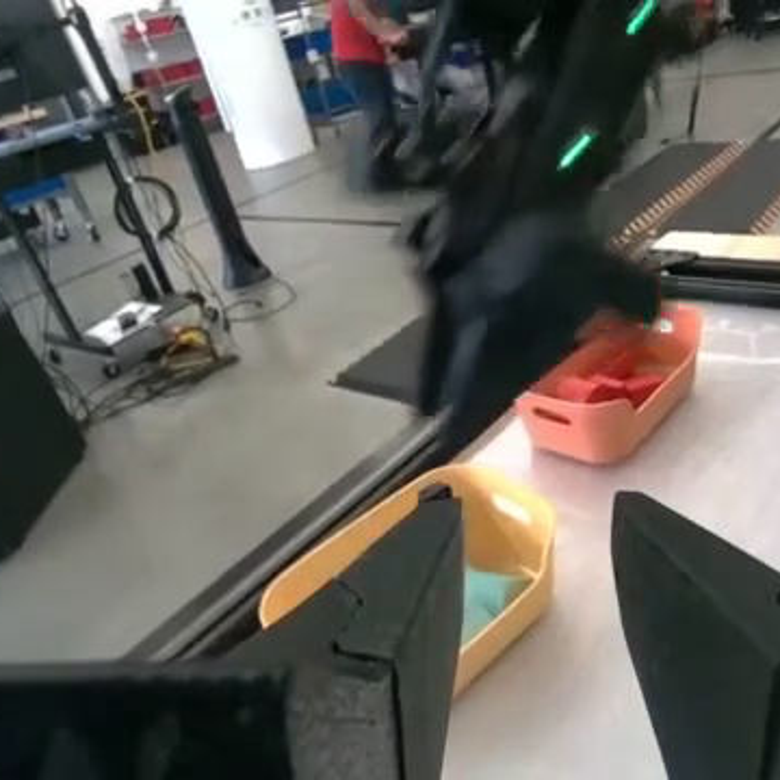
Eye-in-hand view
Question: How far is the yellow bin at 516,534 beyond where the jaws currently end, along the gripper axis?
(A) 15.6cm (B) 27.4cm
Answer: (B) 27.4cm

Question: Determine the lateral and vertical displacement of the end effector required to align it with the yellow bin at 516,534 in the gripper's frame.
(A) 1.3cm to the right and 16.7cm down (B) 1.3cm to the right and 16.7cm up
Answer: (A) 1.3cm to the right and 16.7cm down

